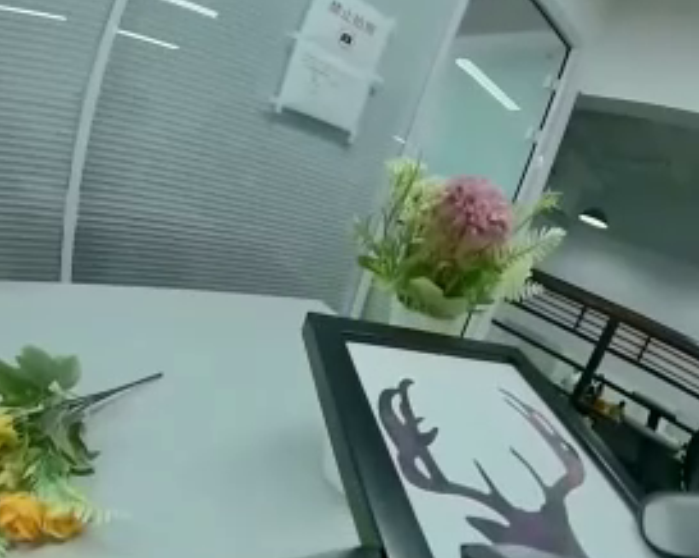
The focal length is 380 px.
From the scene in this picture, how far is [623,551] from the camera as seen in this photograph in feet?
0.34

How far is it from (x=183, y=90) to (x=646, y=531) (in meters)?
1.39

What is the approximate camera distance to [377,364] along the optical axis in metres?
0.15

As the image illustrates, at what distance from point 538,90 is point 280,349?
2.27 m

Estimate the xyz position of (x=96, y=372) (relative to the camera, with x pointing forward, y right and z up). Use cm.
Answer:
(45.0, -32.5, -10.6)

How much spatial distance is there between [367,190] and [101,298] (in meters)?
1.15

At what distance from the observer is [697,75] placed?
5.017ft

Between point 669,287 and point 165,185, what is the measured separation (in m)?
5.63

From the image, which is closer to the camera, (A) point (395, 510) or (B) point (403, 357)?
(A) point (395, 510)

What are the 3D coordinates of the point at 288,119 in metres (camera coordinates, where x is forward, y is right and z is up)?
(1.340, -0.219, 0.554)

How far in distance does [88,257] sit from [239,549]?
1.16 meters

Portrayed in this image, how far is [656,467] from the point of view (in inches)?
42.67

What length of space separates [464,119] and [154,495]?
2.05m

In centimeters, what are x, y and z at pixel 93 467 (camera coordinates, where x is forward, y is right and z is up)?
(29.9, -23.8, -15.8)

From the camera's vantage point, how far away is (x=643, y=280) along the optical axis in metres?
4.38

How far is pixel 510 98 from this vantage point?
200.7 centimetres

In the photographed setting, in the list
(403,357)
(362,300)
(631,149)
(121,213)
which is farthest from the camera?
(631,149)

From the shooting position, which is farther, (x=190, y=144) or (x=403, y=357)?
(x=190, y=144)

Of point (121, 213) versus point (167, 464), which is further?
point (121, 213)

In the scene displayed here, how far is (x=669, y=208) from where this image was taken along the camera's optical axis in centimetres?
411.4

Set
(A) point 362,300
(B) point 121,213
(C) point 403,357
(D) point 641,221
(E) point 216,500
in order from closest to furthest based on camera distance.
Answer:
(C) point 403,357
(E) point 216,500
(B) point 121,213
(A) point 362,300
(D) point 641,221

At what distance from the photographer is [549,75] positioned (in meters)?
2.07

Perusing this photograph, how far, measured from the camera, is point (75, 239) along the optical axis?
109.2 centimetres
